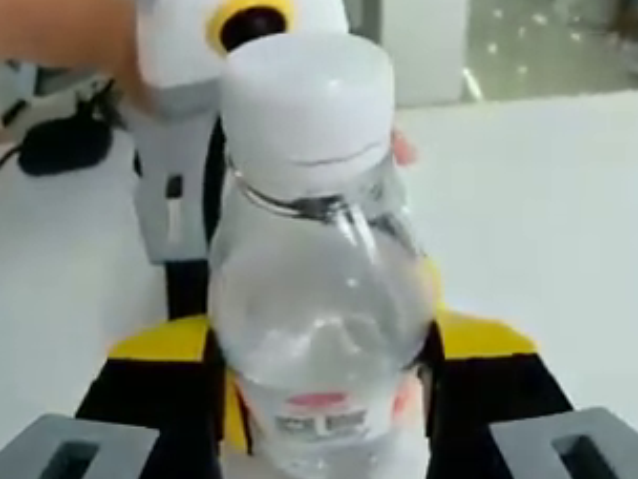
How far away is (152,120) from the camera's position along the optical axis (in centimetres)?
15.8

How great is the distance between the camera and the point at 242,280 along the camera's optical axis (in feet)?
0.292

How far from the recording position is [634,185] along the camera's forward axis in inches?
12.20

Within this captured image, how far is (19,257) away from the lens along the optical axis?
27.4 cm

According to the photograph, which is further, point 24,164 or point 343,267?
point 24,164

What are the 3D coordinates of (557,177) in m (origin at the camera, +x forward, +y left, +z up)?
(0.326, -0.194, 0.041)

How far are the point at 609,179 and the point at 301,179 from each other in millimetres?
349

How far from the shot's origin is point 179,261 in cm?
15.0

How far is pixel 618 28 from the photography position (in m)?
2.456

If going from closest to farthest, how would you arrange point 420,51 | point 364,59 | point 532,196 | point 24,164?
point 364,59, point 532,196, point 24,164, point 420,51

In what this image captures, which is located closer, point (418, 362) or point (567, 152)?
point (418, 362)

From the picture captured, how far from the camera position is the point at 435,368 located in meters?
0.095

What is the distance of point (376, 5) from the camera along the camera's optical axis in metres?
1.587

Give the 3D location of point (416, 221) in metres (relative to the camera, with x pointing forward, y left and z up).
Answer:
(0.300, -0.066, 0.011)

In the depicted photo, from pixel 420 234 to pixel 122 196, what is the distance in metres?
0.226

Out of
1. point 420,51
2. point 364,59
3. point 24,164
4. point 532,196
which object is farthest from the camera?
point 420,51

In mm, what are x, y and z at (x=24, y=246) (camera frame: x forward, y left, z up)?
(282, 217, -19)

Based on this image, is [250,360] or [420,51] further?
[420,51]

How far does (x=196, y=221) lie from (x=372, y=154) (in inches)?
3.68

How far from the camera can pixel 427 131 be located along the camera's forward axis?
38.8cm

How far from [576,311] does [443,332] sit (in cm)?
18.0

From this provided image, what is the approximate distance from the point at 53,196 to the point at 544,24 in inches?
145.56

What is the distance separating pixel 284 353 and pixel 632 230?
0.984 feet
